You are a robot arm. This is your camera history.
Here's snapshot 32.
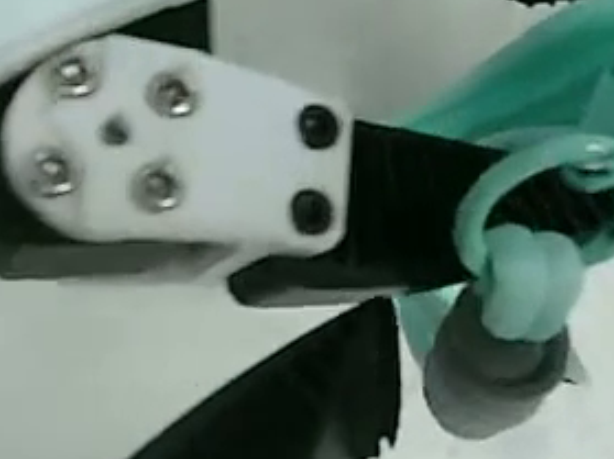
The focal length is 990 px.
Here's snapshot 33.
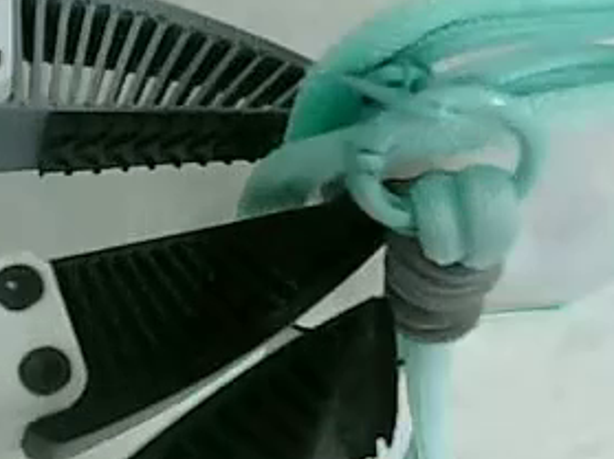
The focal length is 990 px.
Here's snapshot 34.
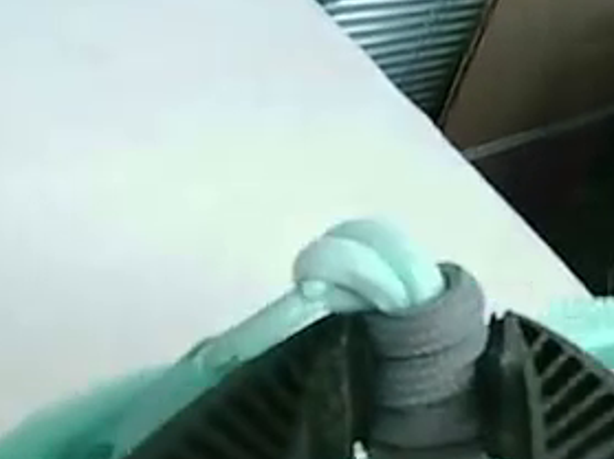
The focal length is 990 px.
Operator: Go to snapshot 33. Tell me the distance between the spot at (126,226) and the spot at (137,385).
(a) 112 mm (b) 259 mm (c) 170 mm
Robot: c
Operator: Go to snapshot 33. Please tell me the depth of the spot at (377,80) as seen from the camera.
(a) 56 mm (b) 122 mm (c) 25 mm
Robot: b
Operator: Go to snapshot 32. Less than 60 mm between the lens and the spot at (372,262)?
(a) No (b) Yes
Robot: a
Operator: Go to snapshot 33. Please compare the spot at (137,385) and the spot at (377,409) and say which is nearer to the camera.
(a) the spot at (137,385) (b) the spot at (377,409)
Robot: b
